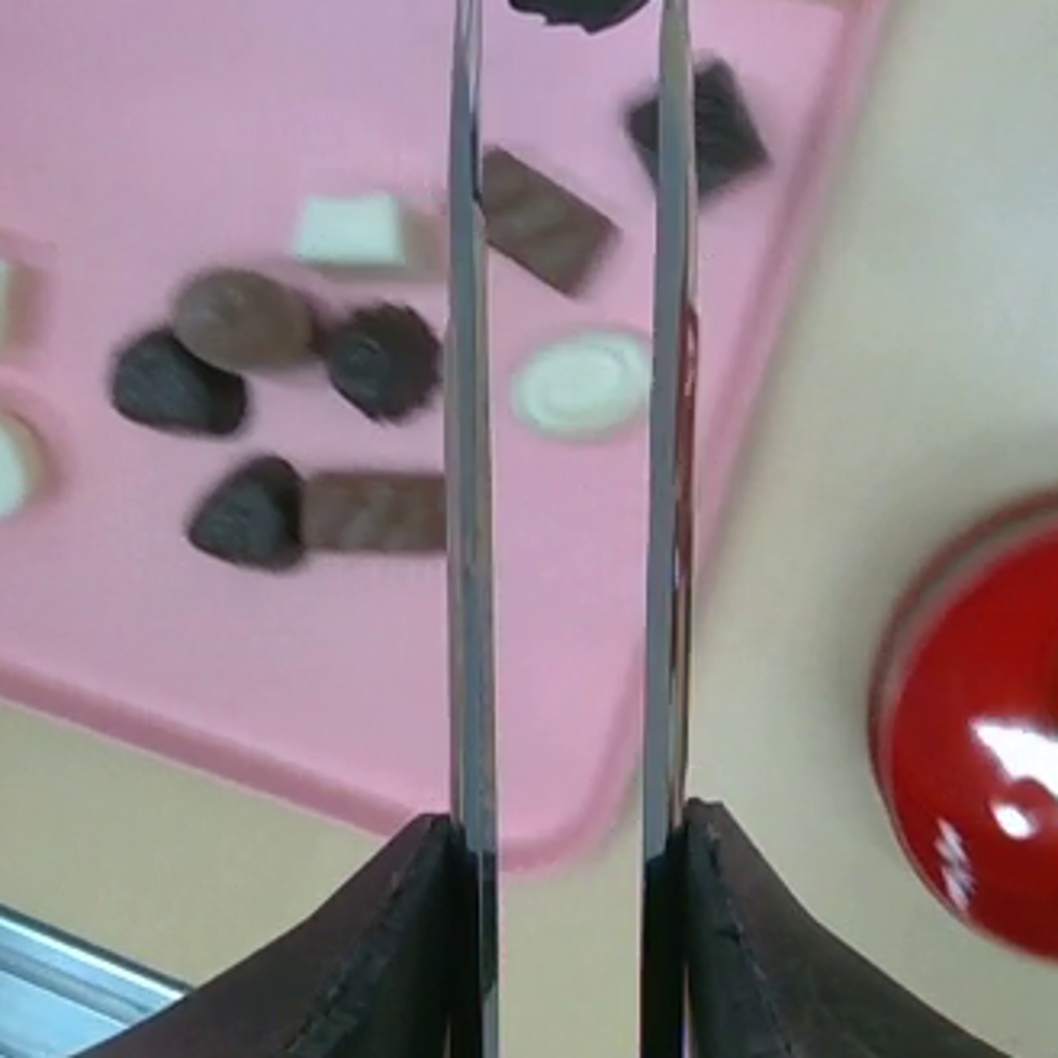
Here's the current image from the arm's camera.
Question: What's the overall length of the dark chocolate at column 165, row 390, in centimeters? Leave out the unit.
Answer: 3.3

Question: How wide does the dark chocolate at column 165, row 390 measure, in centimeters? Leave out the unit.
Answer: 1.9

